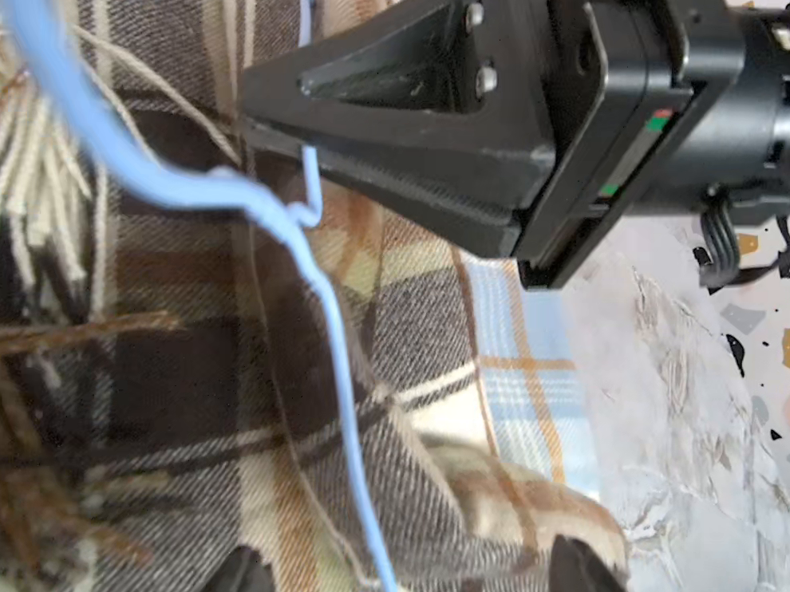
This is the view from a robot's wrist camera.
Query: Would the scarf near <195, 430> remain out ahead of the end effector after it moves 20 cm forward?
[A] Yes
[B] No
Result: B
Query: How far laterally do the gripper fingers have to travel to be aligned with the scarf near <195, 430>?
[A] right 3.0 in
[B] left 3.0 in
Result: B
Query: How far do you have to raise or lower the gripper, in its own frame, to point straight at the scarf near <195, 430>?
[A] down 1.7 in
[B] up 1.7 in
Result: A
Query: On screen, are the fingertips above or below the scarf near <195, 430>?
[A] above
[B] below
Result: B
